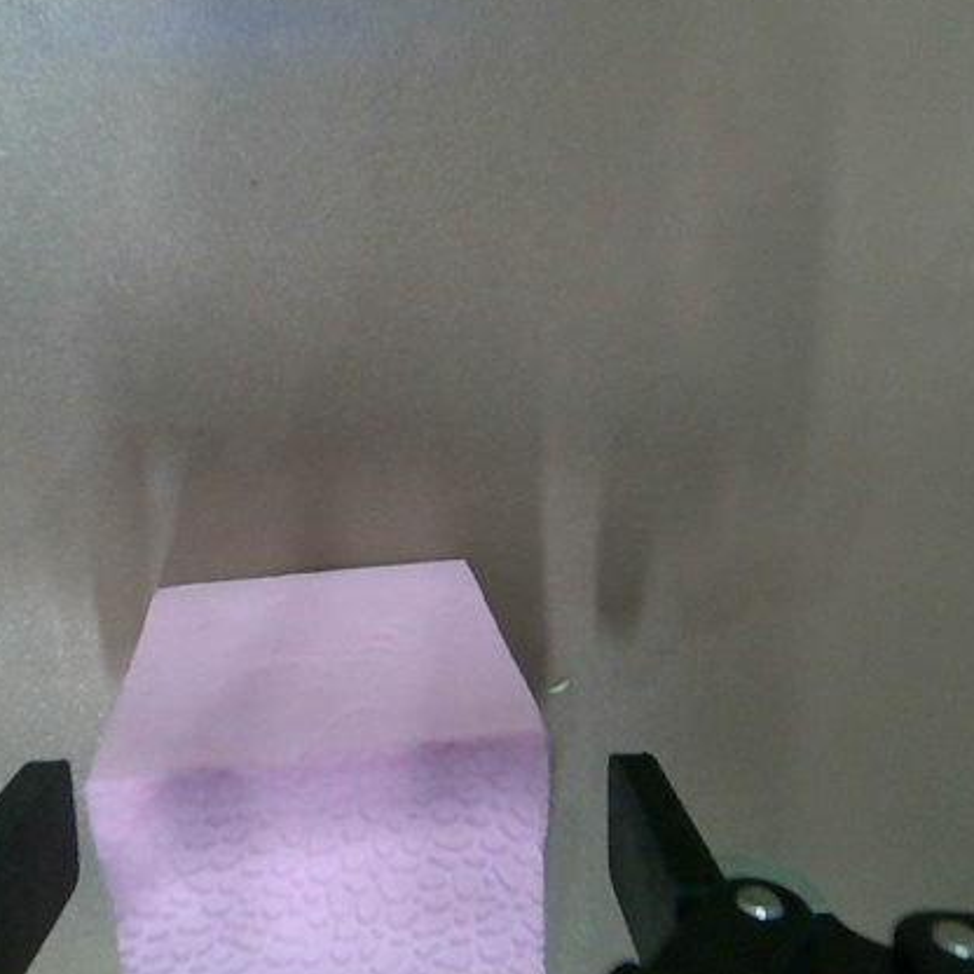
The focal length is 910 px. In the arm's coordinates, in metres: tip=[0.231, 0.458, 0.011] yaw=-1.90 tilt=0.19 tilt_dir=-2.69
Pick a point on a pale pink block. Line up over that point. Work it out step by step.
Pale pink block: at (317, 790)
Going straight down, the gripper lands at: (343, 766)
Error right in the picture ≈ -0.006 m
Error up in the picture ≈ 0.027 m (measured parallel to the ground, though from here the point appears below the landing spot)
Picture right, in the arm's axes = (cos(yaw), sin(yaw)) = (cos(-1.90), sin(-1.90)) = (-0.323, -0.946)
Picture up, in the arm's axes = (-sin(yaw), cos(yaw)) = (0.946, -0.323)
Move = error right × picture right + error up × picture up = -0.006 × (-0.323, -0.946) + 0.027 × (0.946, -0.323) = (0.027, -0.003) m
Goal = tip + move = (0.231, 0.458) + (0.027, -0.003) = (0.258, 0.455) m
Length of the move = √(0.027² + (-0.003)²) = 0.027 m
Already lined up (within 0.02 m)? 0.027 ≥ 0.02, so no
